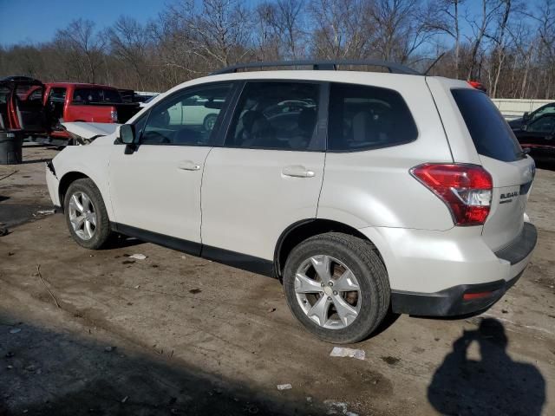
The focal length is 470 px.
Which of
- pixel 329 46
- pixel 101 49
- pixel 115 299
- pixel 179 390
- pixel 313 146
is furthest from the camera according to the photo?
pixel 101 49

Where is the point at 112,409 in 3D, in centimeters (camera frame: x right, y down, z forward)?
(-92, 113, 261)

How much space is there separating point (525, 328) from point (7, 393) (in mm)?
3646

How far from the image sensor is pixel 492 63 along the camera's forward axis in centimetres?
3550

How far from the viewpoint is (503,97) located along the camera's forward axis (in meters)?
35.6

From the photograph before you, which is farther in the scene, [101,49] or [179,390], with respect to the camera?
[101,49]

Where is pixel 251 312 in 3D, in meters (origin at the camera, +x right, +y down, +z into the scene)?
(-0.22, 0.86, 3.83)

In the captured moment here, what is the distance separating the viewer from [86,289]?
13.6ft

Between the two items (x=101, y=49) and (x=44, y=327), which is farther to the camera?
(x=101, y=49)

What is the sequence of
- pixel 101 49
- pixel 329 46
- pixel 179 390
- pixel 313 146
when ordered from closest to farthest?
pixel 179 390
pixel 313 146
pixel 329 46
pixel 101 49

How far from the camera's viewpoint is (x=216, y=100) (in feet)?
13.1

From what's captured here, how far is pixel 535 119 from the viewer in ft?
38.0

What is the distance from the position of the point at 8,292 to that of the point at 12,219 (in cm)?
272

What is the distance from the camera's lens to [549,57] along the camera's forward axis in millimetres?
34531

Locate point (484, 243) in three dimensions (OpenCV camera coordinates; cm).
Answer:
(128, 22, 288)

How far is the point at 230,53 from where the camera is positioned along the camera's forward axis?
22281 millimetres

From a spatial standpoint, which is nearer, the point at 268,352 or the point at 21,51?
the point at 268,352

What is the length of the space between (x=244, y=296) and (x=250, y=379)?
1231 mm

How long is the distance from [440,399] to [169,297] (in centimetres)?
233

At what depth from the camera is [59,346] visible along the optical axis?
3.21 m

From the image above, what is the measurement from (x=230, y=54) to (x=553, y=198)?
1711 cm

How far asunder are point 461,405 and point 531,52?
39297 mm

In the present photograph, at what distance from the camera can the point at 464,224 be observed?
279cm
